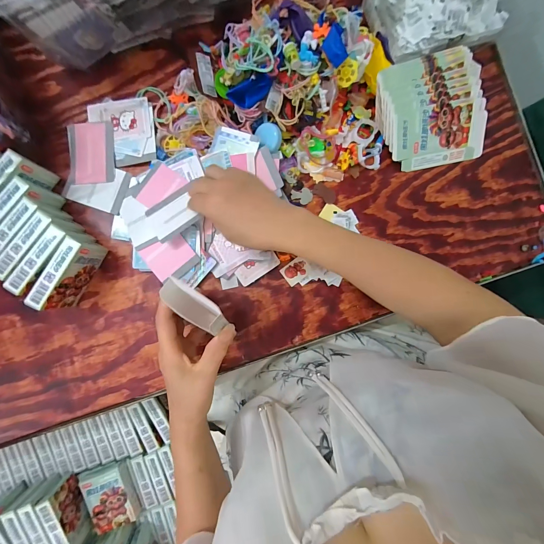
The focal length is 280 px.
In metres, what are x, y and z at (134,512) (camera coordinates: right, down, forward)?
(-0.229, 0.399, 0.461)

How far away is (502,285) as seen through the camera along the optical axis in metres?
0.71

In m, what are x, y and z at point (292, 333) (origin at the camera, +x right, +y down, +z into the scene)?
(0.030, 0.090, 0.403)

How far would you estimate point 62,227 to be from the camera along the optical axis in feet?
1.11

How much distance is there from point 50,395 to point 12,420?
0.06 metres

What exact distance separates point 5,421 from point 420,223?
0.65 metres

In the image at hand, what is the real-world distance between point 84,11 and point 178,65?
0.12m

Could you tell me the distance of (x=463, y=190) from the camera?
1.391ft

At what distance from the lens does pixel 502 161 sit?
434mm

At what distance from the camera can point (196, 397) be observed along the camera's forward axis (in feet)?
0.95

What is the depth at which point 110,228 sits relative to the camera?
39.6 cm

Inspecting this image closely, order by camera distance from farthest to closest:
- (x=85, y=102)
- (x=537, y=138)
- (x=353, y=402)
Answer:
(x=537, y=138) > (x=85, y=102) > (x=353, y=402)

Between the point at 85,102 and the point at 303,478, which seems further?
the point at 85,102

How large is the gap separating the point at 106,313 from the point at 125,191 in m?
0.17

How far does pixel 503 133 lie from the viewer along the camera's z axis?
426 mm

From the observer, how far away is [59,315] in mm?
385

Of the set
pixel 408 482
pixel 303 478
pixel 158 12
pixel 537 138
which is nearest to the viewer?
pixel 408 482

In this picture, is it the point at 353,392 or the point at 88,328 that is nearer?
the point at 353,392

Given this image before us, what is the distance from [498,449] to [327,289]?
0.26 m

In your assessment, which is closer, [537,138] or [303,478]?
[303,478]

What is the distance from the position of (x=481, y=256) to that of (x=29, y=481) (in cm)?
81.2

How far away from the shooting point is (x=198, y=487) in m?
0.30

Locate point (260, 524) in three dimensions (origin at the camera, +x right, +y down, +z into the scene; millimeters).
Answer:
(-8, 182, 200)
